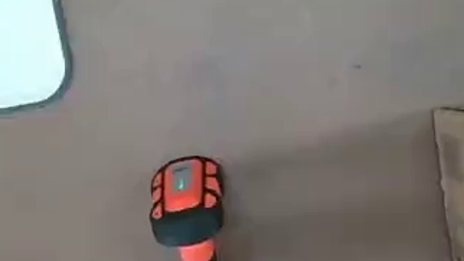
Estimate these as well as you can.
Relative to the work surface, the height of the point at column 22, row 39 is 0.0 inches.
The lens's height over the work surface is 22.8 inches.
